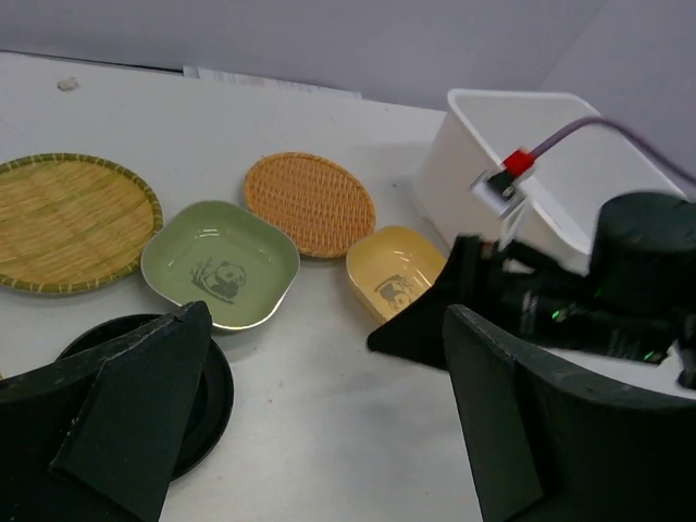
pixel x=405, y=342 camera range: 33.3 cm
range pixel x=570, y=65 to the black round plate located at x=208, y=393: 93.3 cm
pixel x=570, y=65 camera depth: 87.1 cm
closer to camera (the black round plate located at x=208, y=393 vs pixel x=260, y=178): The black round plate located at x=208, y=393
